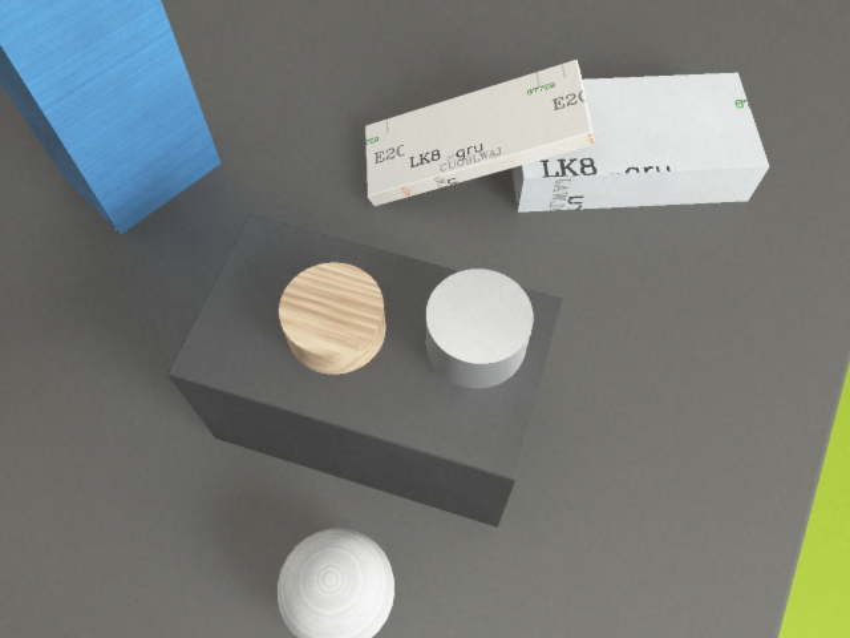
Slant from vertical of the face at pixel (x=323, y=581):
83 degrees
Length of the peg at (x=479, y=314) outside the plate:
0.8 inches
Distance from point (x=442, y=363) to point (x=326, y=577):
3.1 inches
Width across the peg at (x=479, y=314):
1.3 inches
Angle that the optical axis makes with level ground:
62 degrees
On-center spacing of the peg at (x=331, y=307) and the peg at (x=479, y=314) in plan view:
1.9 inches
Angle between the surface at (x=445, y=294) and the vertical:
90 degrees
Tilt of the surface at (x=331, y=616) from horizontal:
34 degrees
